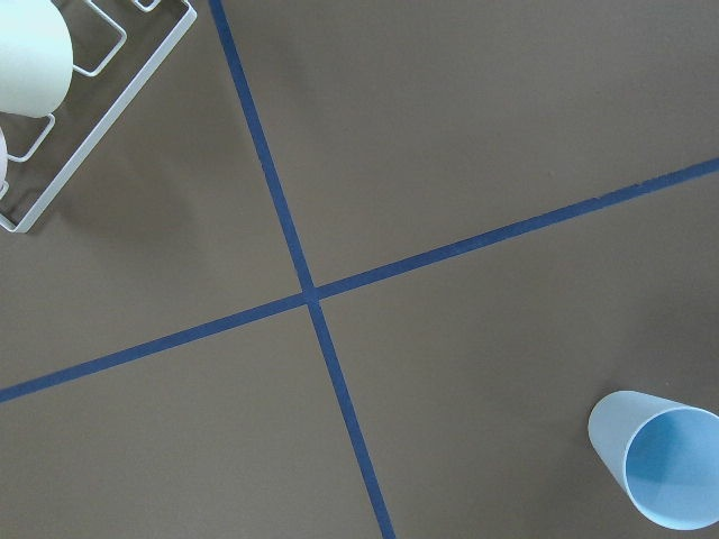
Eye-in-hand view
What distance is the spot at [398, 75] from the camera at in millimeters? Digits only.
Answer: 404
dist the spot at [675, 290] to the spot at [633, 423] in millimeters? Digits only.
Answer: 124
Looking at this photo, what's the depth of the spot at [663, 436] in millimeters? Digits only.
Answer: 390
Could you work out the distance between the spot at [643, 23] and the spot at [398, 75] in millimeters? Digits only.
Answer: 190
